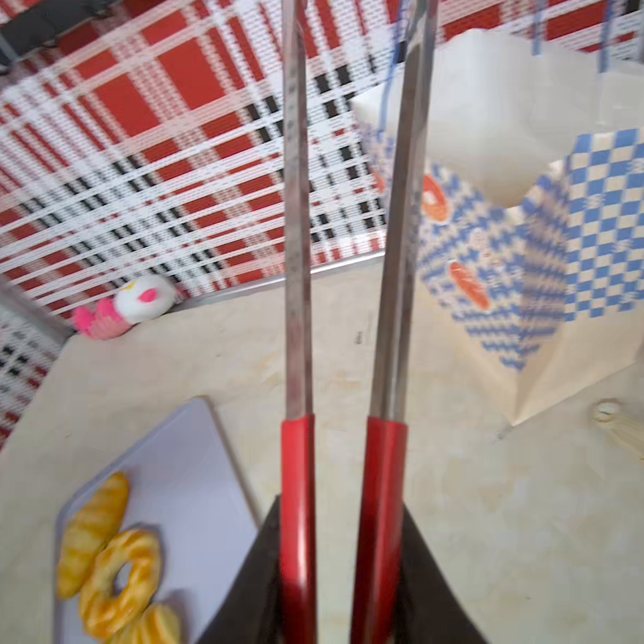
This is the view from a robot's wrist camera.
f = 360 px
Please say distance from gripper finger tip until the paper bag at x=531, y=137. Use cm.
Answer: 43.1 cm
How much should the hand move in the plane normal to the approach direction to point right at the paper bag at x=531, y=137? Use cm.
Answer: right 21.6 cm and up 7.2 cm
